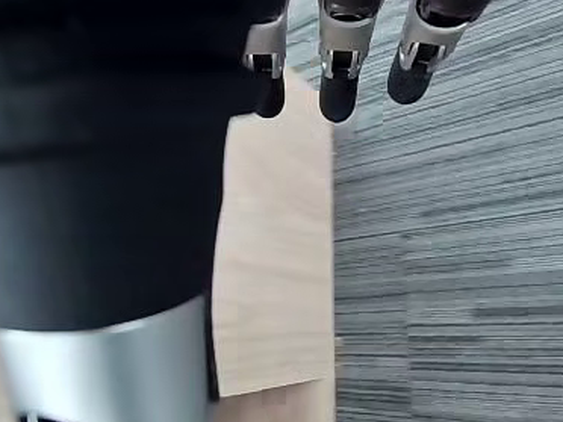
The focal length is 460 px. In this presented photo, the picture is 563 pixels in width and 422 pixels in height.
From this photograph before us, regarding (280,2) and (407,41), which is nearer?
(280,2)

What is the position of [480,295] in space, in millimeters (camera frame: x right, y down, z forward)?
(263, 113, 605)

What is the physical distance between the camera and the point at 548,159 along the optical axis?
595 millimetres

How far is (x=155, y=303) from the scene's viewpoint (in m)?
0.061

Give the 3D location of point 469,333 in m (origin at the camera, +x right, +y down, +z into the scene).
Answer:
(0.249, 0.163, 0.602)

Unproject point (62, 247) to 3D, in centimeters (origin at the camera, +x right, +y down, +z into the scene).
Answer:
(-2.5, 0.4, 5.2)

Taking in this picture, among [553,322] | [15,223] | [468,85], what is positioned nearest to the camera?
[15,223]

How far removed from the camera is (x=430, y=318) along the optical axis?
2.077ft

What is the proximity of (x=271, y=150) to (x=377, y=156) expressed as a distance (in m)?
0.208

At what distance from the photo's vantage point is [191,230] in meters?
0.065

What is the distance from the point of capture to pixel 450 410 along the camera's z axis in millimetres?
595

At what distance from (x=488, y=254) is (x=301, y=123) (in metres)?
0.318

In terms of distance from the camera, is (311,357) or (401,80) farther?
(311,357)

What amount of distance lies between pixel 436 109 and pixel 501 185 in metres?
0.151

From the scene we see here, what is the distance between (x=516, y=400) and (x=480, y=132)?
0.355 metres

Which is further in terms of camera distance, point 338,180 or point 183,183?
point 338,180

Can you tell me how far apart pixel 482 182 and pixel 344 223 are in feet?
0.694

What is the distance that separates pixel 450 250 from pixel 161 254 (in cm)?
63.3

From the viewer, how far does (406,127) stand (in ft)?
2.337

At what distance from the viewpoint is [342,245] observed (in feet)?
2.404

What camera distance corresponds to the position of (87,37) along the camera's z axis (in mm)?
49

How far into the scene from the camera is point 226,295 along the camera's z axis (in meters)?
0.488

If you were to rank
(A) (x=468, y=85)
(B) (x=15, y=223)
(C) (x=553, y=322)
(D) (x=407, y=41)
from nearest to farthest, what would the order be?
(B) (x=15, y=223) → (D) (x=407, y=41) → (C) (x=553, y=322) → (A) (x=468, y=85)
